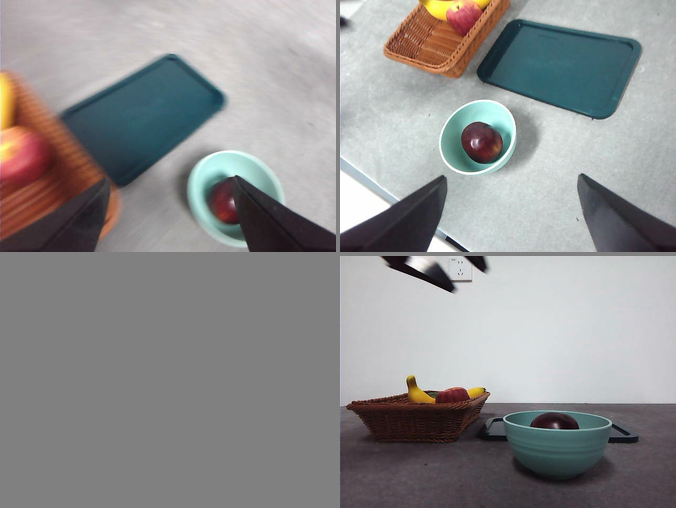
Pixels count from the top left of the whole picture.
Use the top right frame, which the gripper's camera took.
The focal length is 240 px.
### how far away is the dark green tray at (560,65) from the camera in this shot
Answer in a sentence.
I'd say 427 mm.

### how far away is point (624,47) from the camera in this shot
Answer in a sentence.
I'd say 407 mm.

### how far away is the bowl at (452,127) from the camera in this shot
Answer in a sentence.
I'd say 389 mm.

### how far away is point (342,157) from the camera in this shot
Answer in a sentence.
I'd say 474 mm.

